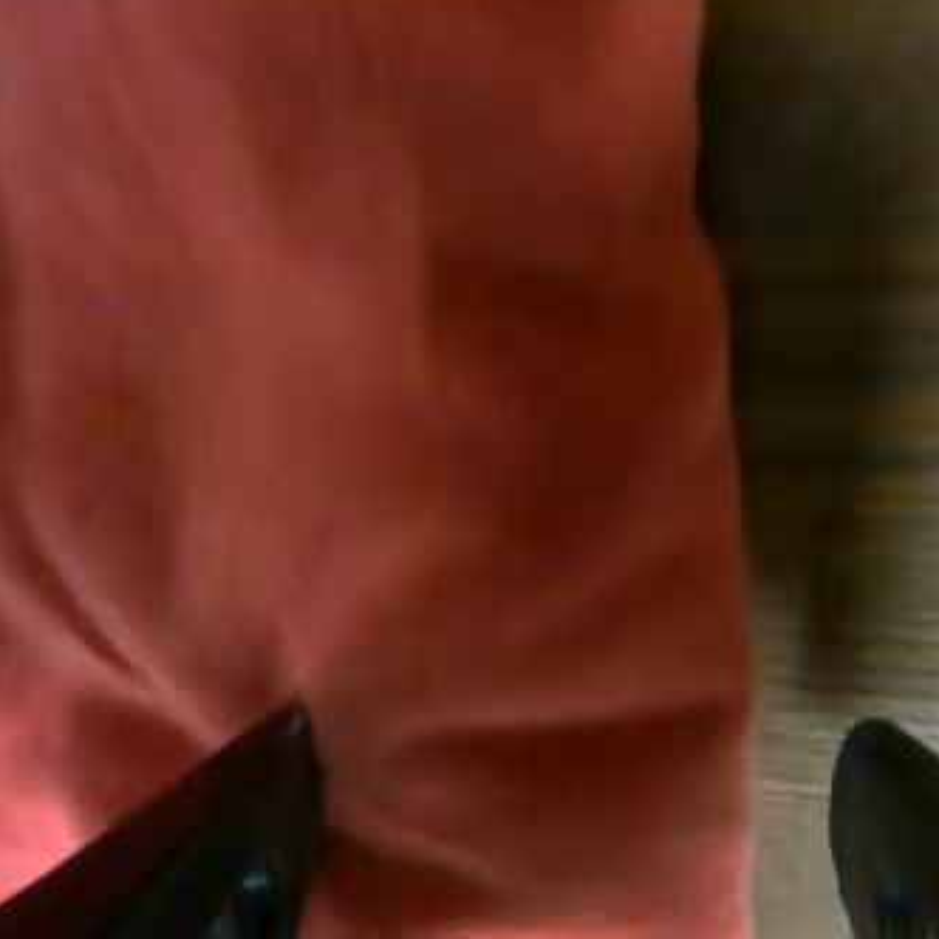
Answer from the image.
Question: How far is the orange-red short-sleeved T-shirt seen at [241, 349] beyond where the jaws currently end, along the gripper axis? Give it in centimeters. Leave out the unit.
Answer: 3.0

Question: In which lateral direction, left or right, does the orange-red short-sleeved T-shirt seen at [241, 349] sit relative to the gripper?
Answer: left

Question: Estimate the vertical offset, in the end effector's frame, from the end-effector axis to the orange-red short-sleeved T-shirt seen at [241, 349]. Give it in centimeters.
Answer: 3.4 up

